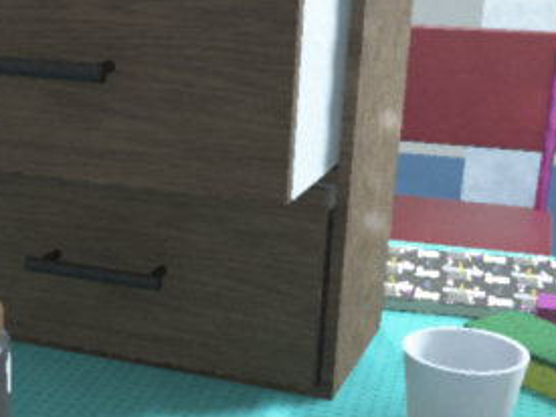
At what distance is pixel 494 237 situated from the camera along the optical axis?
2462 millimetres

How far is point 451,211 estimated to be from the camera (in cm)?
264.8

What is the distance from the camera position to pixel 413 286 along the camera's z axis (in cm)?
107.5

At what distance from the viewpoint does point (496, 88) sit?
2653 mm

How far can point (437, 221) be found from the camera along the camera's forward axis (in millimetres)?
2562

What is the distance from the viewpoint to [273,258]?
0.821 metres
